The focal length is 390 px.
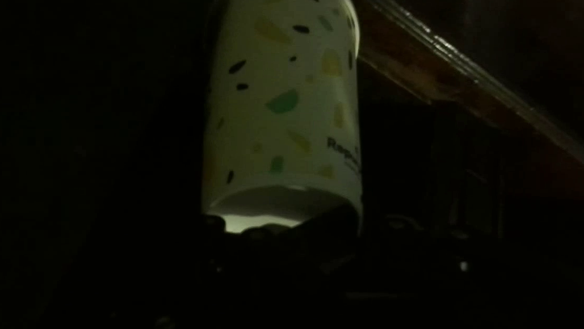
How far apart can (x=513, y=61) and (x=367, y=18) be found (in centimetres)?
8.3

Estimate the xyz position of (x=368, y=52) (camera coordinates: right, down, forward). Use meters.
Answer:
(0.044, -0.065, 0.223)

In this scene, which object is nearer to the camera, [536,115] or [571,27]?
[571,27]

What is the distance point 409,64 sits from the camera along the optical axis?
0.738 feet

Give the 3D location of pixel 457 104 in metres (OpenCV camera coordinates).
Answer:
(0.102, -0.037, 0.240)

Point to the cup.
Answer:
(282,85)

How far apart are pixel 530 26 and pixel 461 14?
1.28 inches

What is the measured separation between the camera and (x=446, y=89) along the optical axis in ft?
0.767

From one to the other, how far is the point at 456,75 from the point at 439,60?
0.60 inches

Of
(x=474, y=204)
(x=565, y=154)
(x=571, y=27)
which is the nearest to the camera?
(x=571, y=27)

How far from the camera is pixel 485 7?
0.188 meters

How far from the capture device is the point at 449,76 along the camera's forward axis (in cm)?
22.6

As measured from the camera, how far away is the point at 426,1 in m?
0.194

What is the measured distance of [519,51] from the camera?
20.5 centimetres

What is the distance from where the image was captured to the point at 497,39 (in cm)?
20.2

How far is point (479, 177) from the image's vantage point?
0.226m

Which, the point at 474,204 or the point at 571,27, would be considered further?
the point at 474,204

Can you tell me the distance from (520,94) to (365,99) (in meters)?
0.088
